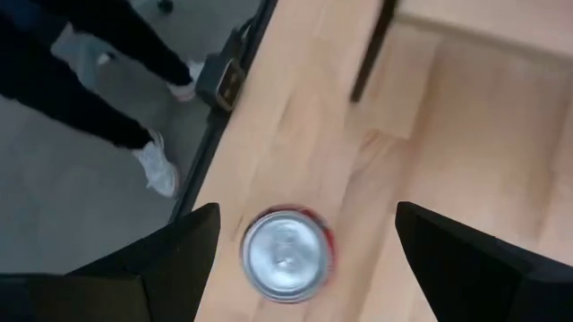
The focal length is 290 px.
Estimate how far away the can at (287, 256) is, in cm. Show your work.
Real size ≈ 6.0 cm
Edge pixels: (287, 205), (287, 302)
Apparent size = 302 − 205 = 97 px
Distance = focal length × real size / apparent size = 290 × 6.0 / 97 = 17.9 cm
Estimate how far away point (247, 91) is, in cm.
33.8
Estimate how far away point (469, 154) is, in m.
0.30
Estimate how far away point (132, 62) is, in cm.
130.0
